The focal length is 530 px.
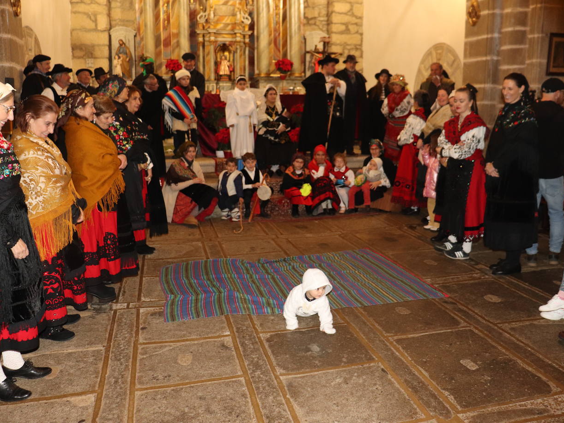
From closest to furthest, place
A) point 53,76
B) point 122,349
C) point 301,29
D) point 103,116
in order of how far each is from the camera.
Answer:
point 122,349
point 103,116
point 53,76
point 301,29

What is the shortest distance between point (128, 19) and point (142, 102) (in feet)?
16.7

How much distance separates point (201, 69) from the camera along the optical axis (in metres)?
12.4

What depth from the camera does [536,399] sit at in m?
2.86

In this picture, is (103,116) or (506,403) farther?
(103,116)

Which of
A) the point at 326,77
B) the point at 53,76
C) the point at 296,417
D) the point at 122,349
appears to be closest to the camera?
the point at 296,417

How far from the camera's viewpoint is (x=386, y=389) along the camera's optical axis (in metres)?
2.97

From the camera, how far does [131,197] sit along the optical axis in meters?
4.69

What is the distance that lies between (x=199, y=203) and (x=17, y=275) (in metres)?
3.97

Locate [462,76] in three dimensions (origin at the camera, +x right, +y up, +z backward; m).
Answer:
(3.09, 2.31, -9.09)

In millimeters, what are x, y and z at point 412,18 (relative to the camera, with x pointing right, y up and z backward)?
(2743, 4060, -11160)

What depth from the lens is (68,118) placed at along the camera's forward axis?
12.9ft

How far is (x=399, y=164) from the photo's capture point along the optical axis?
7.23m

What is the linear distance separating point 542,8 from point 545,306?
5.20 metres

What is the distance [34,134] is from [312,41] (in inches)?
409

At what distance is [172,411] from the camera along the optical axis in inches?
109

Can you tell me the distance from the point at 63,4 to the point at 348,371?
34.7 feet

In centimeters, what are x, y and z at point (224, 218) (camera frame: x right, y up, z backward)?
(-77, -10, -716)

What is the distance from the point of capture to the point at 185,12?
39.6 ft

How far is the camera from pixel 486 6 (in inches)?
307

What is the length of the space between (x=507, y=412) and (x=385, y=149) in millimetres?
5747

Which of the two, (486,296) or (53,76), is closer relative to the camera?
(486,296)

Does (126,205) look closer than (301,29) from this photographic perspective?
Yes
